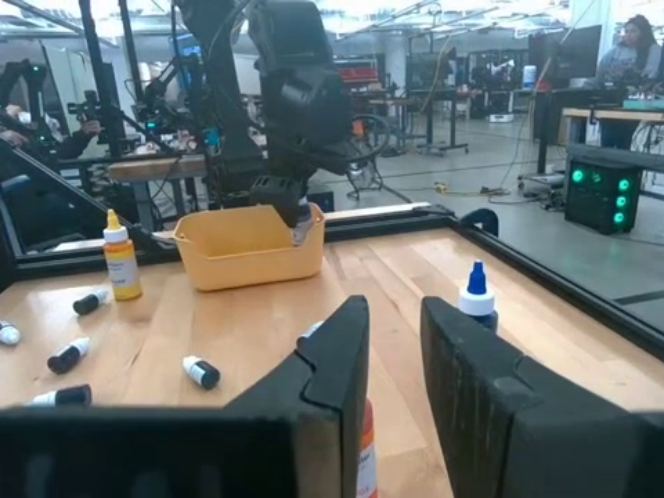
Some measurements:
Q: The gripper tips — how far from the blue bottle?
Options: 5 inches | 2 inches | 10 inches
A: 10 inches
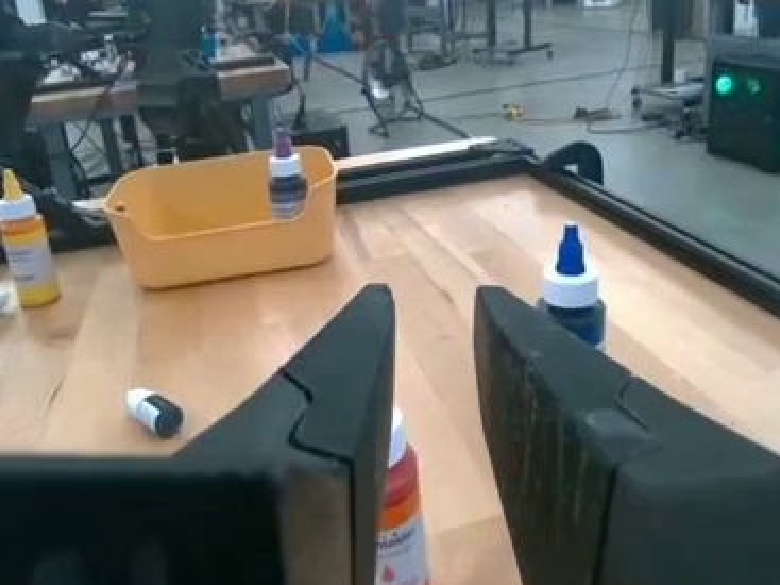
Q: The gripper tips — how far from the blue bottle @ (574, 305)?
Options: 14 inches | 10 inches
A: 10 inches
